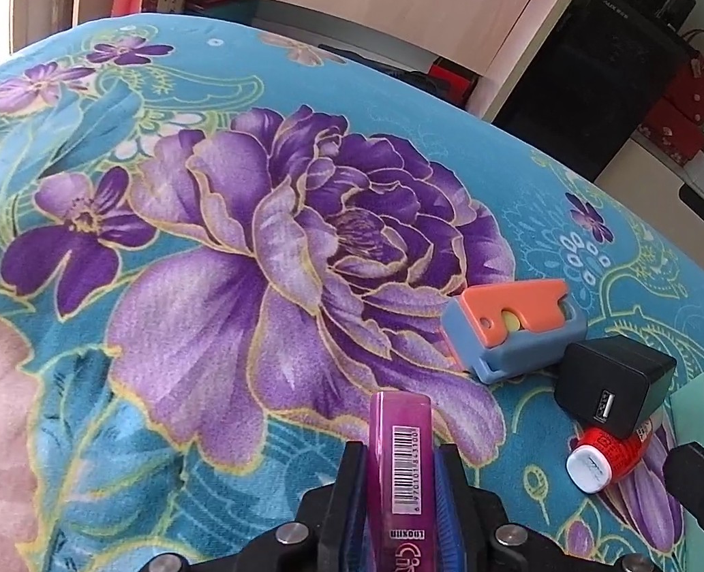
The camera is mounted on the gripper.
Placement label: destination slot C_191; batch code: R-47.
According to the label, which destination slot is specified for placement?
The specified destination slot is C_191.
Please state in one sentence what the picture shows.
The picture shows a gripper holding a purple-pink object with a barcode over a blue floral cloth on which several small items rest.
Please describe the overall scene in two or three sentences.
A gripper holds a purple-pink object bearing a barcode label above a surface covered with a blue floral fabric. To the right lie an orange and blue item, a black block-shaped device with a port, and a small red container with a white end. Furniture and dark items are visible in the background.
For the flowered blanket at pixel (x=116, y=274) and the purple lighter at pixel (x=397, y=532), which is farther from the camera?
the flowered blanket
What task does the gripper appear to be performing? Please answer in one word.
Grasping
